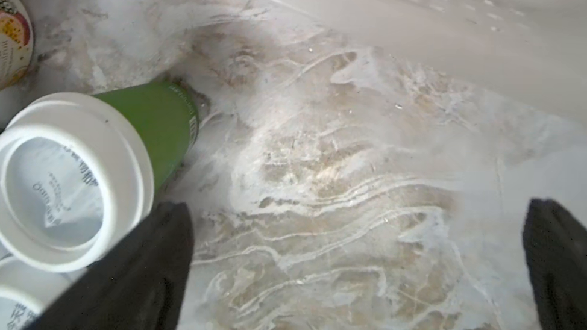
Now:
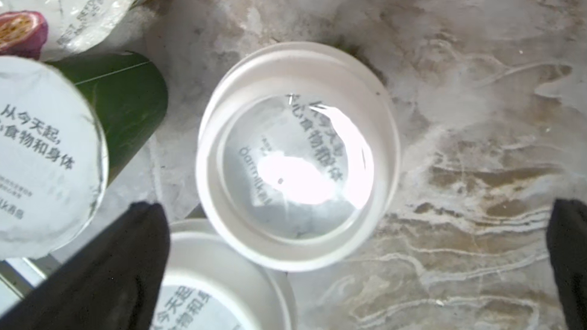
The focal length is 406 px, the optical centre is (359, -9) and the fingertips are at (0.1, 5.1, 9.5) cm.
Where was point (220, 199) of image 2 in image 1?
[10, 227]
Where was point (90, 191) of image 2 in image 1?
out of view
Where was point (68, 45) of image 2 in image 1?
out of view
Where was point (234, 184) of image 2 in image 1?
[28, 213]
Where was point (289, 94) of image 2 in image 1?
[33, 138]
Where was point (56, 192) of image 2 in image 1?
out of view
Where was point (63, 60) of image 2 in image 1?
out of view
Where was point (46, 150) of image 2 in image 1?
out of view
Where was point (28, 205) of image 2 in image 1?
out of view
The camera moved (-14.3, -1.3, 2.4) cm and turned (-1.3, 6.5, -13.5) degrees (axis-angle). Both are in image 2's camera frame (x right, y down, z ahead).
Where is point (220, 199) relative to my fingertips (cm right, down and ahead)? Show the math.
In image 1: (10, 227)
Lens distortion: small
Corrected for the turn = (10, 227) rotated by (1.3, -6.5, 13.5) degrees = (-126, 140)
Disparity in x = -126 − 220 = -346 px
Pixels from centre = -126 − 359 = -485 px
Depth = (focal length × move right − pixels from centre × move ahead) / disparity = (406 × (-14.3) − (-485) × 2.4) / (-346) = (-5805.8 − (-1164)) / (-346) = -4641.8 / (-346) = 13.4 cm
Right of the camera ≈ -4.6 cm
Down from the camera ≈ 6.4 cm
From the fingertips = (right, down, depth) − fingertips = (-4.6, 6.4, 13.4) − (0.1, 5.1, 9.5) = (-4.7, 1.3, 3.9) cm
If I closed now, would that point be between the fingertips? no
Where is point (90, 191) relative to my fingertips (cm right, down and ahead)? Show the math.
In image 1: out of view, so can't triangulate
Depth ≈ 14.7 cm
Right of the camera ≈ -9.8 cm
Down from the camera ≈ 6.8 cm
From the fingertips = (right, down, depth) − fingertips = (-9.8, 6.8, 14.7) − (0.1, 5.1, 9.5) = (-9.9, 1.7, 5.2) cm
If I closed now, would that point be between the fingertips? no
